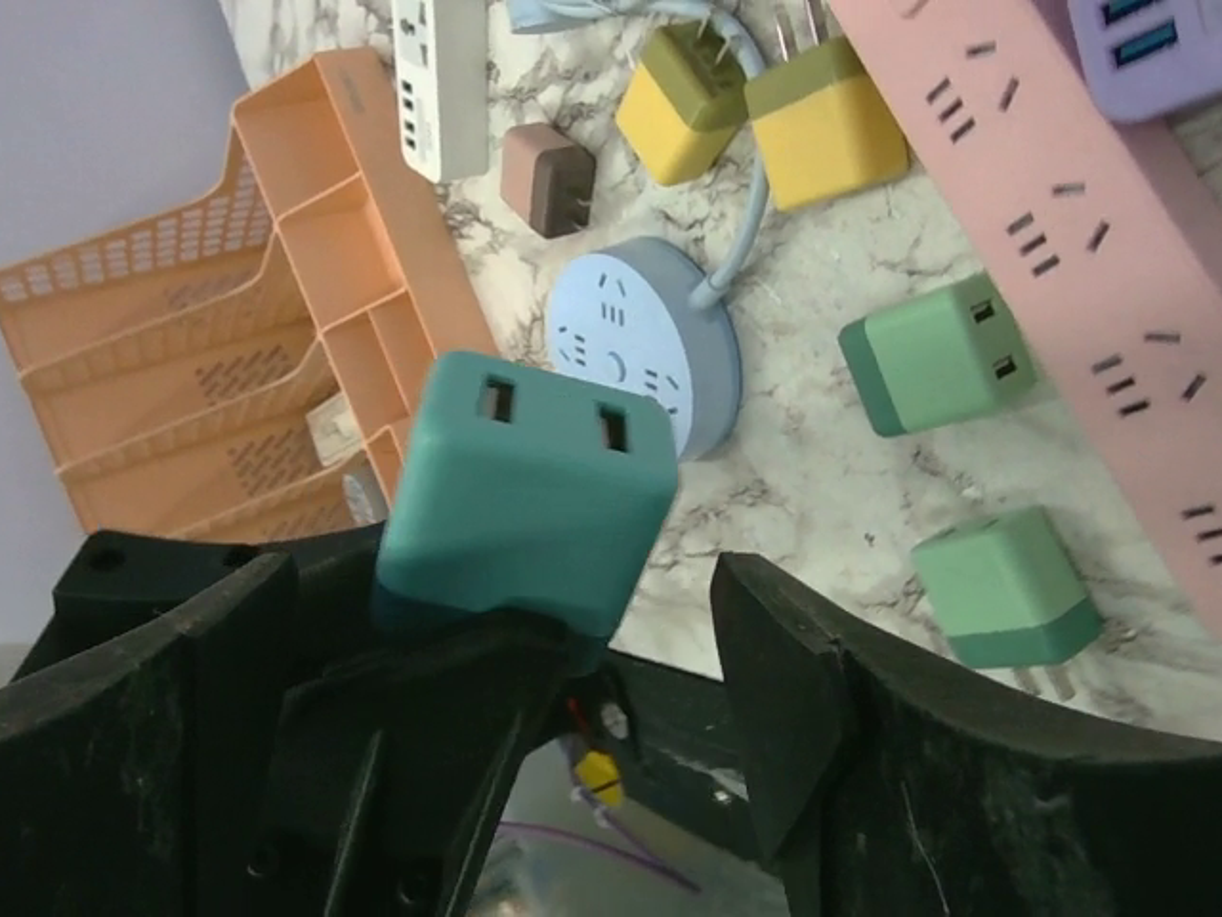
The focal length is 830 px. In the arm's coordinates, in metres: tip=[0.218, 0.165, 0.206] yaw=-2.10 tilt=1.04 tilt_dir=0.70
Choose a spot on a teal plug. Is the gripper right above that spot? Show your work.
Teal plug: pixel (936, 354)
Where the gripper would land: (508, 566)
Error right in the image: about -0.026 m (measured parallel to the ground, though from here the point appears right of the landing spot)
Error up in the image: about -0.012 m (measured parallel to the ground, though from here the point appears above the landing spot)
Image right, in the arm's axes = (cos(yaw), sin(yaw)) = (cos(-2.10), sin(-2.10)) = (-0.505, -0.863)
Image up, in the arm's axes = (-sin(yaw), cos(yaw)) = (0.863, -0.505)
Move = error right * image right + error up * image up = -0.026 * (-0.505, -0.863) + (-0.012) * (0.863, -0.505) = (0.003, 0.028) m
New position = tip + move = (0.218, 0.165) + (0.003, 0.028) = (0.221, 0.193) m
Distance to move = sqrt(0.003^2 + 0.028^2) = 0.028 m
Lined up (within 0.02 m)? 0.028 >= 0.02, so no
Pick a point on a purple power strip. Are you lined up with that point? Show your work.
Purple power strip: pixel (1173, 52)
Where the gripper would land: (508, 566)
Error right in the image: about 0.010 m
Error up in the image: about 0.076 m
Image right, in the arm's axes = (cos(yaw), sin(yaw)) = (cos(-2.10), sin(-2.10)) = (-0.505, -0.863)
Image up, in the arm's axes = (-sin(yaw), cos(yaw)) = (0.863, -0.505)
Move = error right * image right + error up * image up = 0.010 * (-0.505, -0.863) + 0.076 * (0.863, -0.505) = (0.061, -0.047) m
New position = tip + move = (0.218, 0.165) + (0.061, -0.047) = (0.279, 0.118) m
Distance to move = sqrt(0.061^2 + (-0.047)^2) = 0.077 m
Lined up (within 0.02 m)? 0.077 >= 0.02, so no
